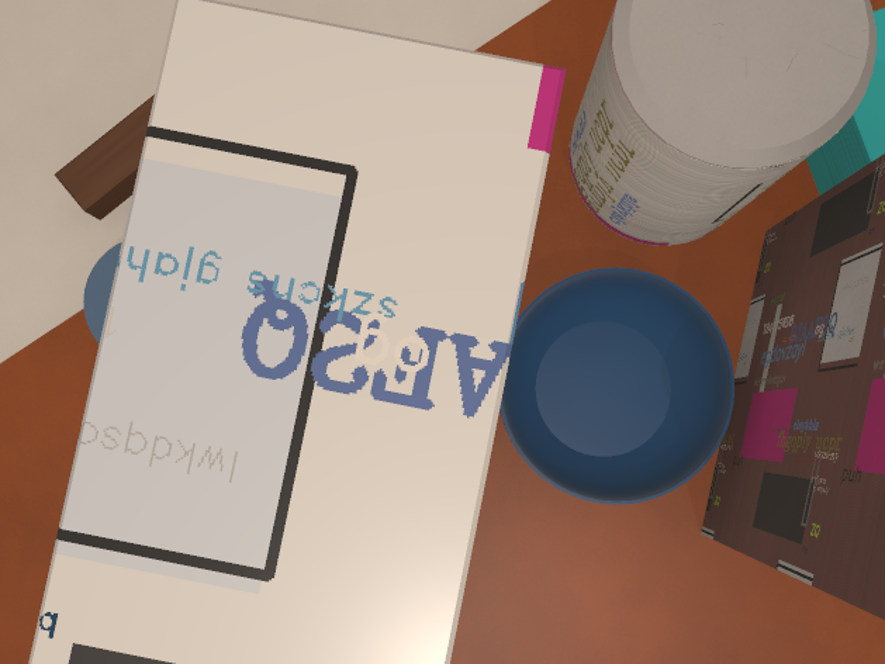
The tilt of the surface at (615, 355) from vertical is 90 deg.
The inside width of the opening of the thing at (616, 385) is 8.2cm.
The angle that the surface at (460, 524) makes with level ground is 0 deg.
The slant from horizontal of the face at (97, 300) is 0 deg.
